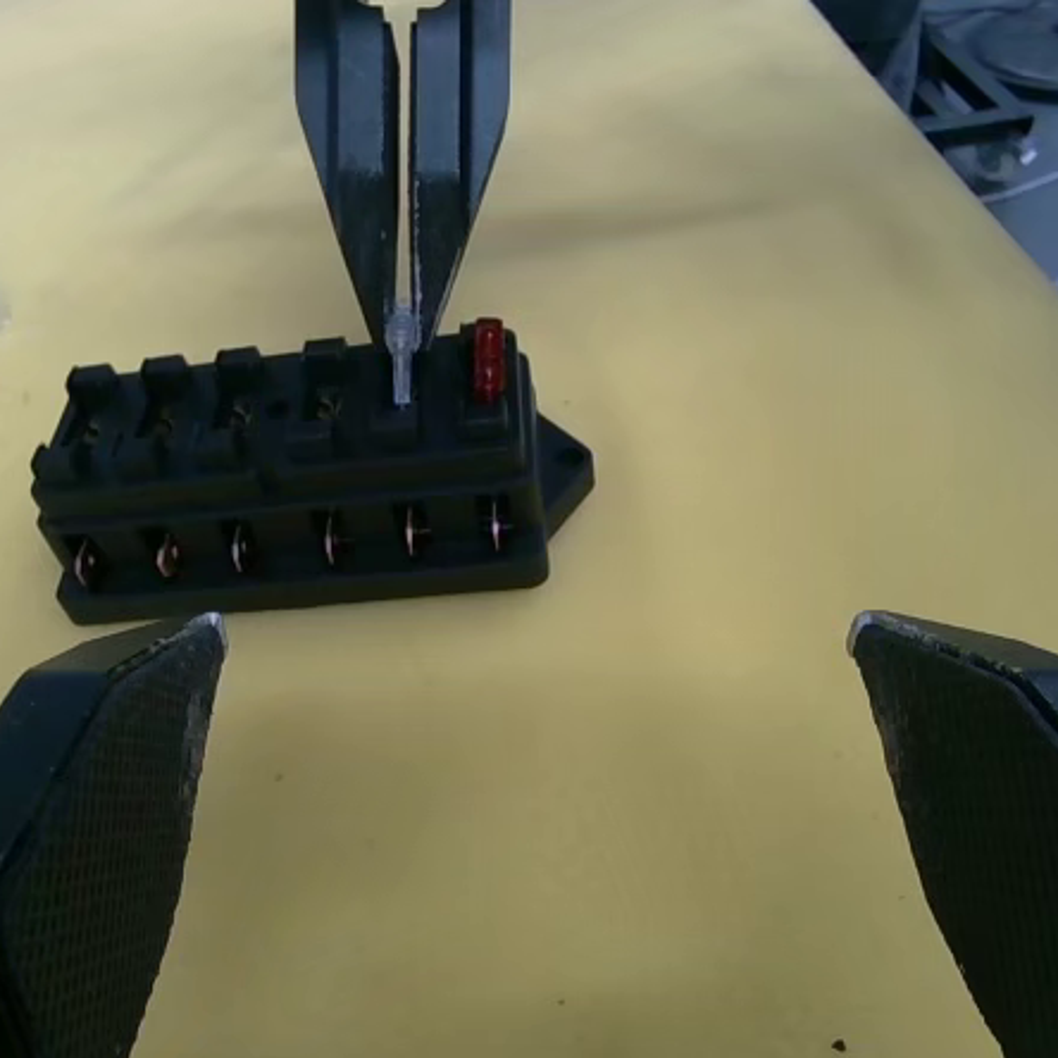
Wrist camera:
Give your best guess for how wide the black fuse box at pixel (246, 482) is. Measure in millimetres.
45 mm
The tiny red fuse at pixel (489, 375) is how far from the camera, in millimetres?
Looks like 155 mm.
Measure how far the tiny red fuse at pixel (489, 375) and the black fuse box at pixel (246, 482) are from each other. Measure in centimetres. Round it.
Close to 4 cm.
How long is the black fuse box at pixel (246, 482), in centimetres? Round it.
close to 10 cm
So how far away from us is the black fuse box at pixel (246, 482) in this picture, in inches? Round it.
Looks like 6 in.
